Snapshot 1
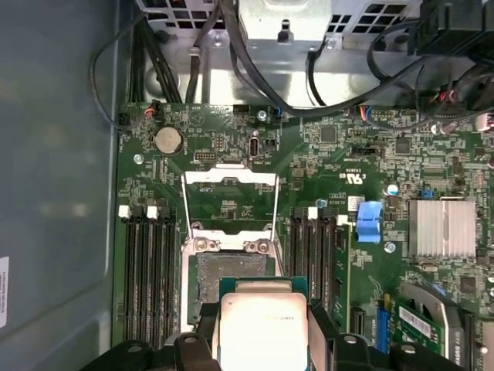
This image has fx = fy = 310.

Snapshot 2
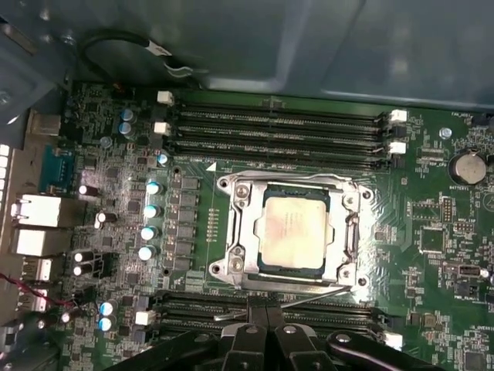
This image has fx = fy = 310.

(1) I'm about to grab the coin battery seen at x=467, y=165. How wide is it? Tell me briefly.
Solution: Side to side, the width of the coin battery seen at x=467, y=165 is about 25 millimetres.
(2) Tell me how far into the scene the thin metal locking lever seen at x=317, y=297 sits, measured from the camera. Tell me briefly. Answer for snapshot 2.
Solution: From the lens, the thin metal locking lever seen at x=317, y=297 is about 193 millimetres away.
